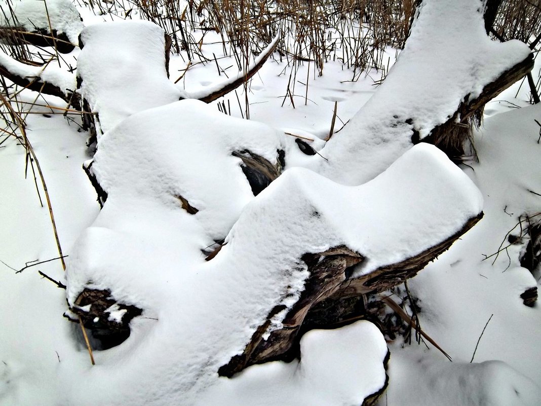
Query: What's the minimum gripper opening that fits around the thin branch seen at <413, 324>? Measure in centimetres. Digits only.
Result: 1.3
